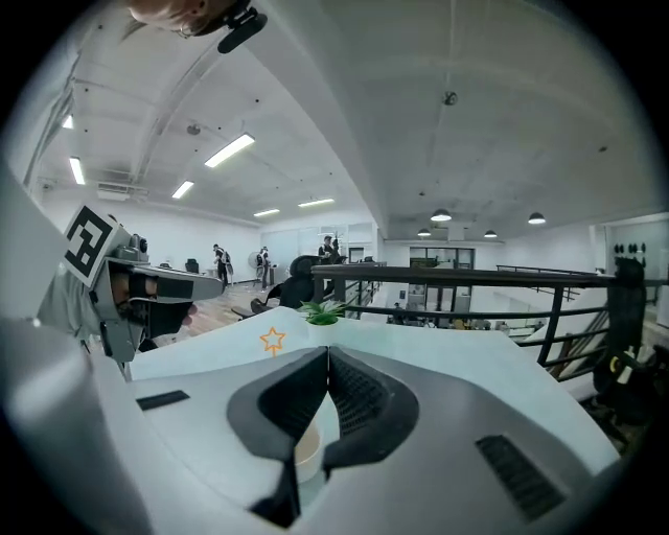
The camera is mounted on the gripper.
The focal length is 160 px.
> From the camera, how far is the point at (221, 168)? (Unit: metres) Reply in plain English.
Close to 3.23 meters.
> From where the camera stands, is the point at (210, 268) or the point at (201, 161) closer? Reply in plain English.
The point at (201, 161) is nearer.
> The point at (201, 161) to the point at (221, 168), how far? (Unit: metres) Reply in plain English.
0.57 meters
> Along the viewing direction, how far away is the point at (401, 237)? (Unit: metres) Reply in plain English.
Maybe 5.88 meters.
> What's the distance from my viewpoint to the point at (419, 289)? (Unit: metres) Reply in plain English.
Looks like 6.48 meters.
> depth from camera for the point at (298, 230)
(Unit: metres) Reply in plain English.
Depth: 5.57 meters.
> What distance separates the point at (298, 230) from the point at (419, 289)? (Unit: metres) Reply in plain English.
About 5.70 meters, straight-line.
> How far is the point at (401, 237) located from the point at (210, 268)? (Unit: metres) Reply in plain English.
Straight line: 7.24 meters.
